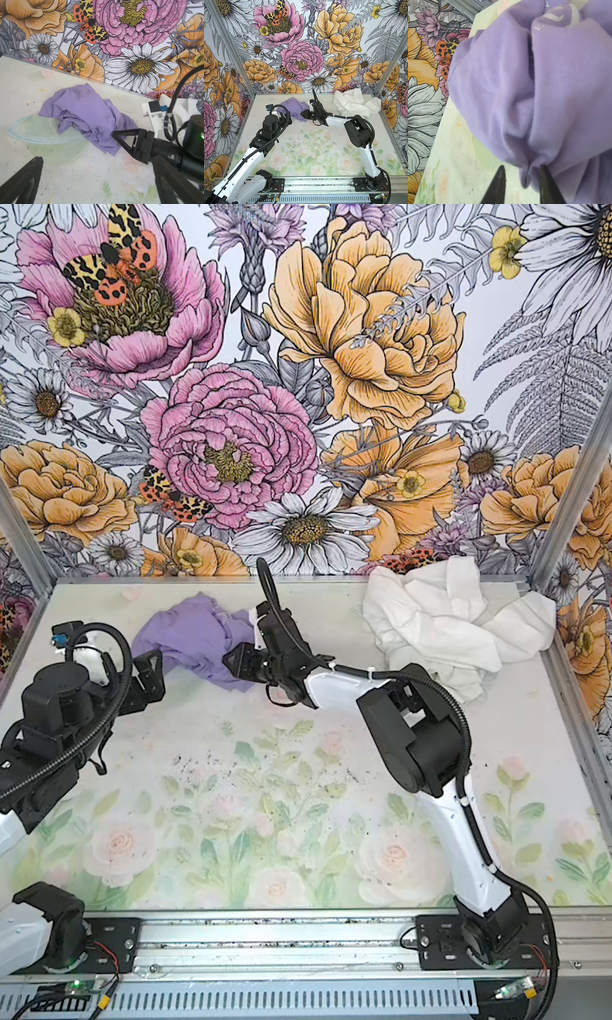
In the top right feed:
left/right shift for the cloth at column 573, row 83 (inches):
right 1.3
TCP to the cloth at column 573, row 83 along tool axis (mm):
15
